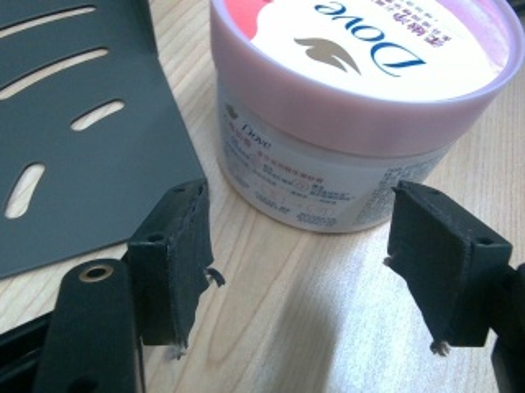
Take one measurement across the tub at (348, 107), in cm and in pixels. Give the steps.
Real size ~ 8.2 cm
Edge pixels: (219, 116), (479, 116)
Apparent size = 479 - 219 = 260 px
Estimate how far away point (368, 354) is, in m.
0.121
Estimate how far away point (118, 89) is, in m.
0.172
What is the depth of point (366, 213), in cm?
13.3
